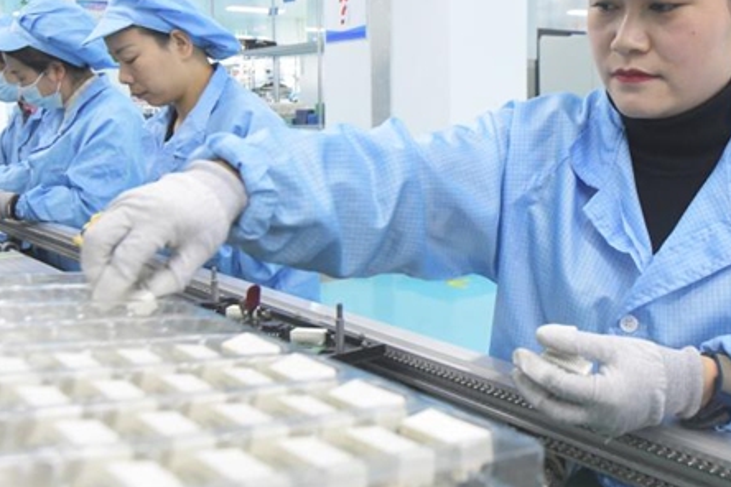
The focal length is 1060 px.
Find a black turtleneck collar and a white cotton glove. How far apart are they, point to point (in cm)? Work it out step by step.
Black turtleneck collar: pixel (680, 155), depth ≈ 125.4 cm
White cotton glove: pixel (614, 382), depth ≈ 91.4 cm
Gap in the image plane ≈ 25.3 cm
Depth gap = 125.4 - 91.4 = 34.0 cm
Straight-line distance = √(gap in the image plane² + depth gap²) = √(25.3² + 34.0²) = 42.4 cm
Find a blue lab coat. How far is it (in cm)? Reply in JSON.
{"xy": [191, 137], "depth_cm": 218.1}
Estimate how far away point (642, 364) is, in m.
0.935
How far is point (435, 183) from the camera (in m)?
1.287
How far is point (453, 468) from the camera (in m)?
0.749
